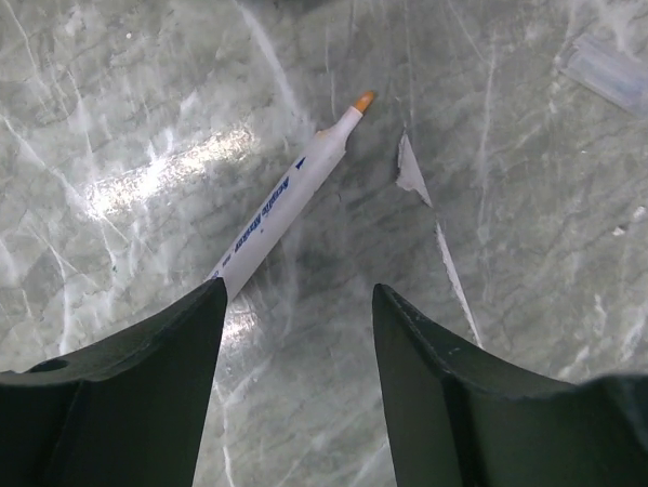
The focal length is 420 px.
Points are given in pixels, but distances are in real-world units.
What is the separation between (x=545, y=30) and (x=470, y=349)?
12.6 centimetres

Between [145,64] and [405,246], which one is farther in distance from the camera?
[405,246]

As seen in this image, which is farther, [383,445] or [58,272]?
[383,445]

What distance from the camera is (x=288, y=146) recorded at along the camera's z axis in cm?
15.5

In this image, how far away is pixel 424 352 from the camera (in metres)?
0.085

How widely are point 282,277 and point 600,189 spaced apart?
0.131 m

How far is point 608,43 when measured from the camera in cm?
15.4

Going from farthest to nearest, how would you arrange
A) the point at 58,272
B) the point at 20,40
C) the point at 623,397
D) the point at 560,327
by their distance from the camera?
the point at 560,327 → the point at 58,272 → the point at 20,40 → the point at 623,397

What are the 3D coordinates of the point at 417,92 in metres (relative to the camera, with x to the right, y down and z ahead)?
(0.034, -0.055, 0.153)

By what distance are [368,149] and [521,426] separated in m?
0.123

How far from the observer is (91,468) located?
66 mm

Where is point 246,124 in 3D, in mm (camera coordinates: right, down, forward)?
(-28, -43, 152)

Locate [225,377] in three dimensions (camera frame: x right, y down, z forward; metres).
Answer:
(-0.041, 0.056, 0.177)

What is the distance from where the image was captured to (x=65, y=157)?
15.0 centimetres

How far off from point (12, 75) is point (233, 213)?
0.088m

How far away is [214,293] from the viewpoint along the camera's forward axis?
133 mm

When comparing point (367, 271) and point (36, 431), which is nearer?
point (36, 431)

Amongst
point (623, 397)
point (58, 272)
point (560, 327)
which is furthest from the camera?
point (560, 327)

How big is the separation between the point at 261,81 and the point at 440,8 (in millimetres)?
68

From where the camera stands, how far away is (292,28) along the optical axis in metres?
0.145

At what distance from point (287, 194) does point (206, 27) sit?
0.208 feet

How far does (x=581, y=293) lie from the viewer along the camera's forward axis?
17.9cm

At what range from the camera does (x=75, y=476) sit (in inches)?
2.49
